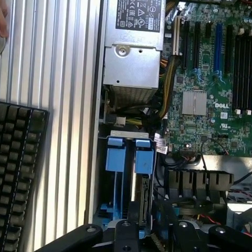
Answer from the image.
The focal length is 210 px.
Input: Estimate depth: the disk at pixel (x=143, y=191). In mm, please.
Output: Roughly 242 millimeters
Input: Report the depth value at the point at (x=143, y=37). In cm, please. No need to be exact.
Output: Roughly 23 centimeters
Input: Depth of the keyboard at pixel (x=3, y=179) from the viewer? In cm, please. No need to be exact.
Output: Roughly 36 centimeters
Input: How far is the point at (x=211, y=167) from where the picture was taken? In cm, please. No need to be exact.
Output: Roughly 38 centimeters
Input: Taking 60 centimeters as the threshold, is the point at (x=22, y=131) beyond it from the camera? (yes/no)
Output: No
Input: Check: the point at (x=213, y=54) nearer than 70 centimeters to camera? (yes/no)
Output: Yes
